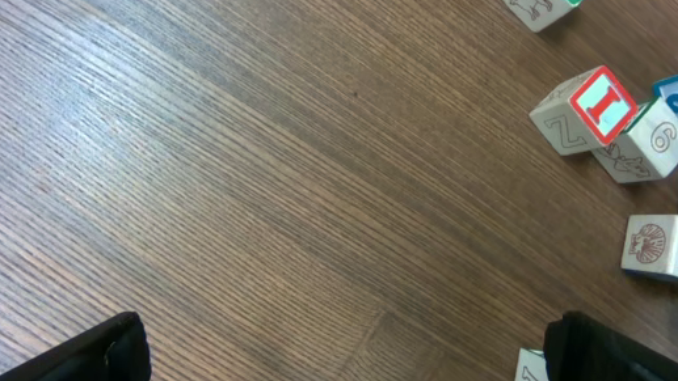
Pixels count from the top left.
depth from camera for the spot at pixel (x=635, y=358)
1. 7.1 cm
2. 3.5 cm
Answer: 1. 7.1 cm
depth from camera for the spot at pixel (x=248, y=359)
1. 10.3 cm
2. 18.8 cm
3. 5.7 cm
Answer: 2. 18.8 cm
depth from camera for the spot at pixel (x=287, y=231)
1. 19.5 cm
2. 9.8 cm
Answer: 1. 19.5 cm
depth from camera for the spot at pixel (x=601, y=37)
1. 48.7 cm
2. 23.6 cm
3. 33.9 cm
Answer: 2. 23.6 cm
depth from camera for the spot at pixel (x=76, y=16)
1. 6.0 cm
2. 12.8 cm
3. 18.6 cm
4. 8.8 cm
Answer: 3. 18.6 cm
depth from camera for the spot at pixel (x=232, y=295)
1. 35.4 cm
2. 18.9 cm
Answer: 2. 18.9 cm
